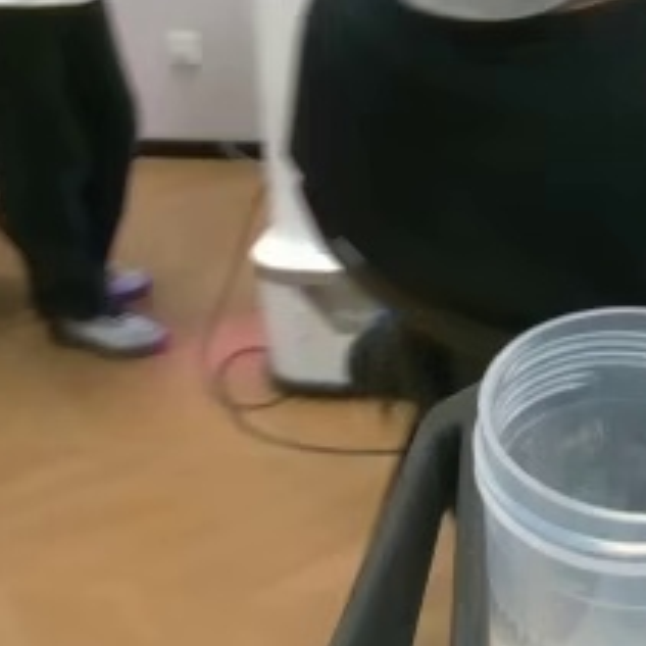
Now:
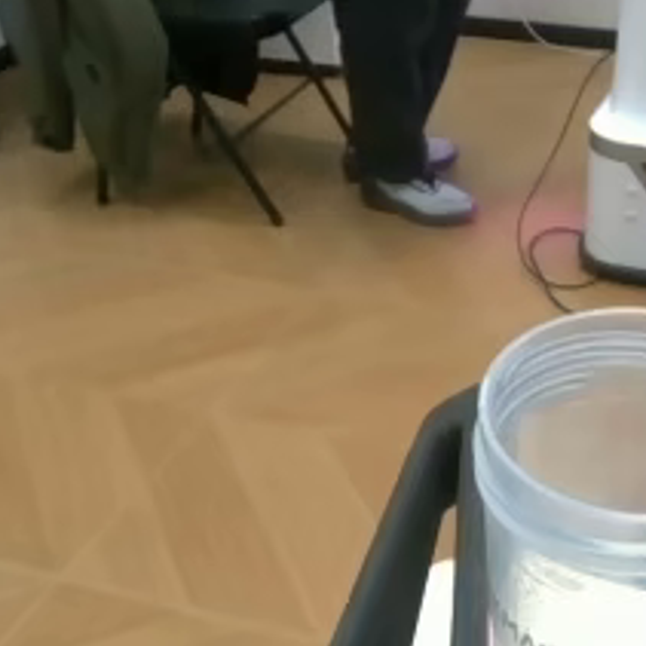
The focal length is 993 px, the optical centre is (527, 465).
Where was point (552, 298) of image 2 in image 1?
[241, 421]
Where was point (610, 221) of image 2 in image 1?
[288, 341]
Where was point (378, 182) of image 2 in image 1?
[64, 319]
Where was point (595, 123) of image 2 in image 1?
[257, 253]
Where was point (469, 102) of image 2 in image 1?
[159, 228]
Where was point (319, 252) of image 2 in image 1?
[3, 398]
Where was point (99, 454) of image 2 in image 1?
out of view
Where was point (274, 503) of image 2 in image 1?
out of view
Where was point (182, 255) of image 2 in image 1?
out of view
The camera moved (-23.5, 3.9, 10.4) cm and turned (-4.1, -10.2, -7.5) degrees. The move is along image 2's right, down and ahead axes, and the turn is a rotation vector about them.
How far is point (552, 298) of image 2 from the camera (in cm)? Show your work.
Match in image 1: (241, 421)
Lens distortion: small
Without the rotation = (241, 421) rotated by (4.1, 10.2, 7.5) degrees = (436, 327)
Disparity in x = 436 − 552 = -116 px
Pixels from centre = 436 − 527 = -91 px
Depth = (focal length × move right − pixels from centre × move ahead) ÷ disparity = (993 × (-23.5) − (-91) × 10.4) ÷ (-116) = (-23335.5 − (-946.4)) ÷ (-116) = -22389.1 ÷ (-116) = 193.0 cm
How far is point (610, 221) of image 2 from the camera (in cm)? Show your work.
Match in image 1: (288, 341)
Lens distortion: small
Without the rotation = (288, 341) rotated by (4.1, 10.2, 7.5) degrees = (489, 254)
Disparity in x = 489 − 610 = -121 px
Pixels from centre = 489 − 527 = -38 px
Depth = (focal length × move right − pixels from centre × move ahead) ÷ disparity = (993 × (-23.5) − (-38) × 10.4) ÷ (-121) = (-23335.5 − (-395.2)) ÷ (-121) = -22940.3 ÷ (-121) = 189.6 cm
